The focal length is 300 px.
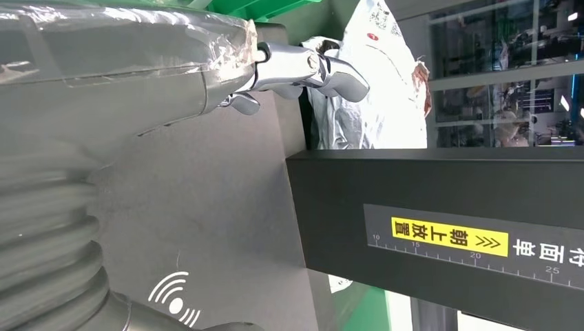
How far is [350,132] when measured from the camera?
1.233 feet
